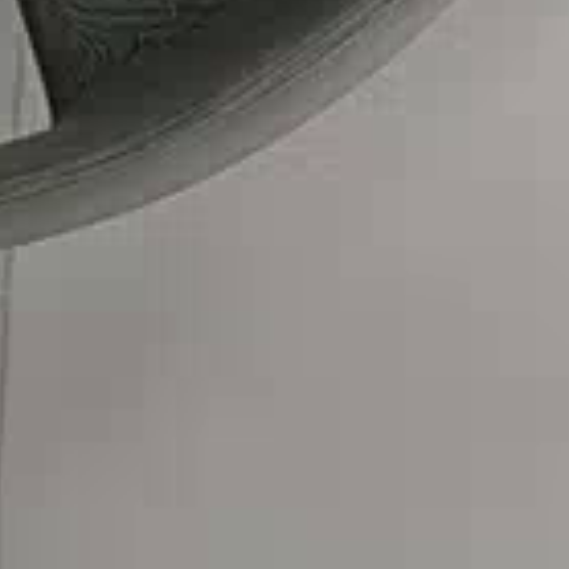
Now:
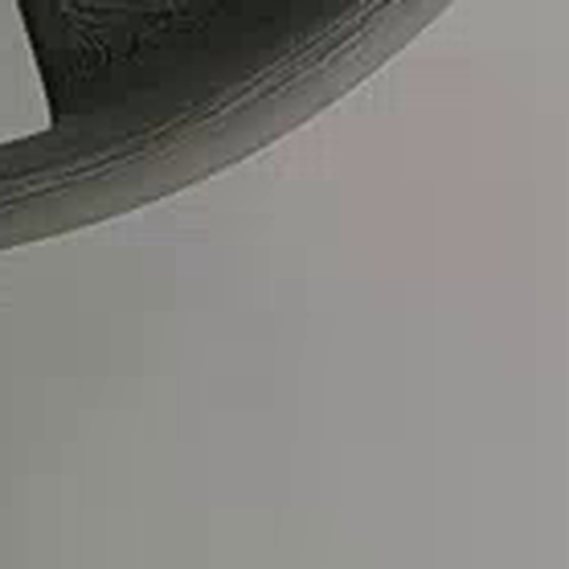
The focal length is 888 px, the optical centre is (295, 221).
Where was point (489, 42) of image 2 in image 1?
out of view
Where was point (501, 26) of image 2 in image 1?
out of view
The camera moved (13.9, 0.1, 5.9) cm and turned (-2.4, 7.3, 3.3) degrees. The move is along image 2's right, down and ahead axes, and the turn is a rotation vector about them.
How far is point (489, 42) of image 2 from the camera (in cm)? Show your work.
In image 1: out of view, so can't triangulate
Estimated depth: about 28.5 cm
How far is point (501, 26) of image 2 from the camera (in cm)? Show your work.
In image 1: out of view, so can't triangulate
Estimated depth: about 28.5 cm
